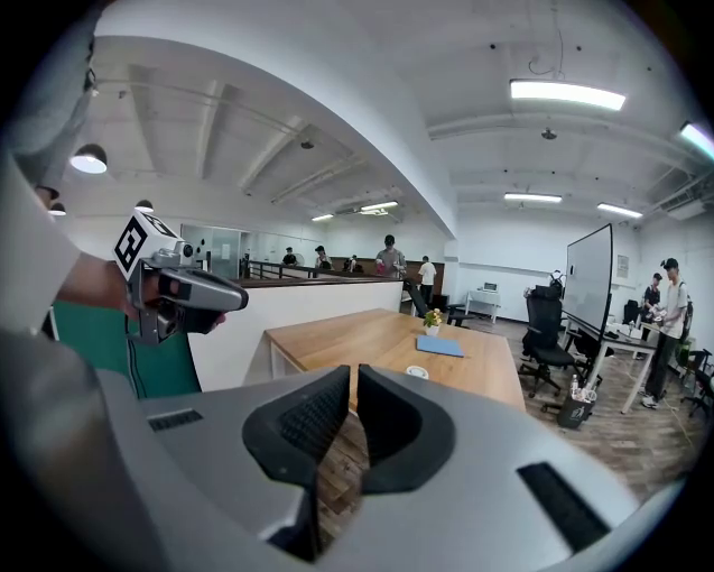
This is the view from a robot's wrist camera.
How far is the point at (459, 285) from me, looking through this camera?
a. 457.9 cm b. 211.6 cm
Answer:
a
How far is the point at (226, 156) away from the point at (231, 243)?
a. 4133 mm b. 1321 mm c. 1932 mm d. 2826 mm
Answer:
d
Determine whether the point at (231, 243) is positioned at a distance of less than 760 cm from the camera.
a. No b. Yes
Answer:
b
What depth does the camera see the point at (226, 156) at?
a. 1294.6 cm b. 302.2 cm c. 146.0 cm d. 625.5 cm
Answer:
b
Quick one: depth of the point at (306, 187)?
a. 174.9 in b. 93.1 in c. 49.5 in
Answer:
a
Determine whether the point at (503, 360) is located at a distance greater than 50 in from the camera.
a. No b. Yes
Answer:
a
